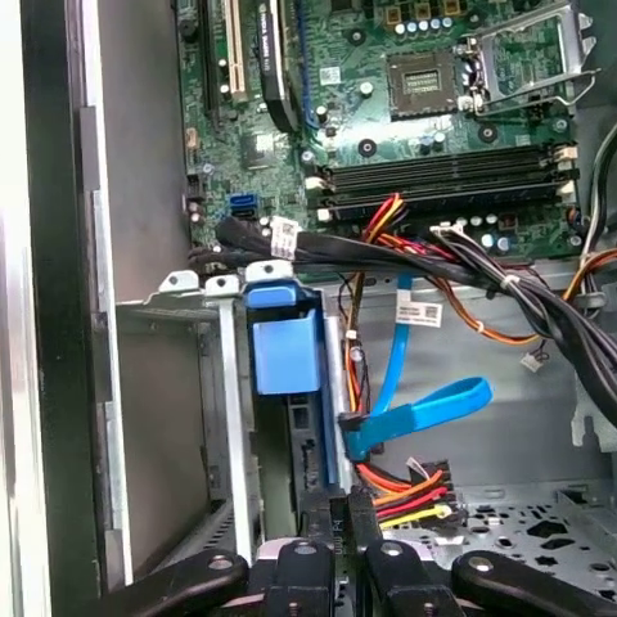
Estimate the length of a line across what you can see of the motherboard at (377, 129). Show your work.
Real size: about 24.4 cm
Opposite edges: (185, 129), (572, 129)
Apparent size = 572 - 185 = 387 px
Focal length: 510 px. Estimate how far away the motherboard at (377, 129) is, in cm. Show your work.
Depth = focal length * real size / apparent size = 510 * 24.4 / 387 = 32.2 cm
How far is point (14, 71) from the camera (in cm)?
37.9
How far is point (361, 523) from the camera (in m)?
0.13
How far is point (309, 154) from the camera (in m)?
0.33
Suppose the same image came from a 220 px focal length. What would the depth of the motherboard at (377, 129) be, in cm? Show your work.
Depth = focal length * real size / apparent size = 220 * 24.4 / 387 = 13.9 cm
